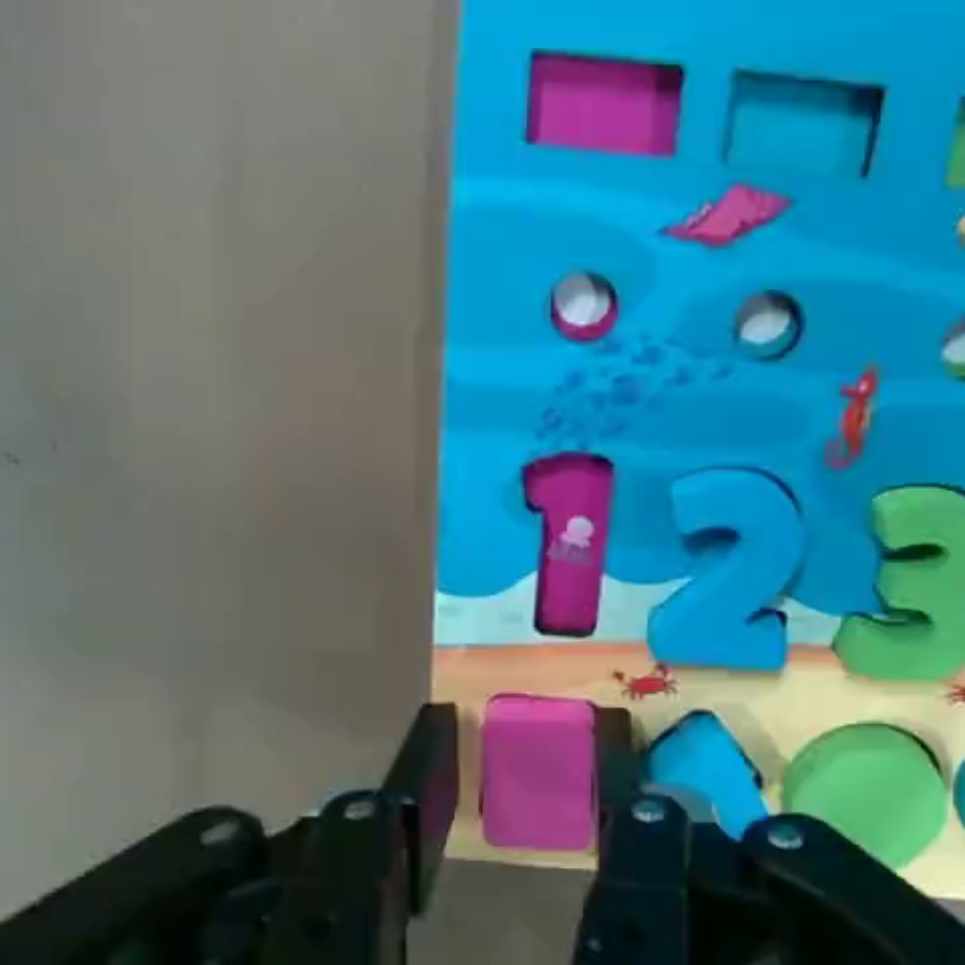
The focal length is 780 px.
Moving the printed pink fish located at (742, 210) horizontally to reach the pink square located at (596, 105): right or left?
Left.
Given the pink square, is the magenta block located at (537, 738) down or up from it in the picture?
Down.
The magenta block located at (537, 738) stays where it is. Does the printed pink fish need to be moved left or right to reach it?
Left.
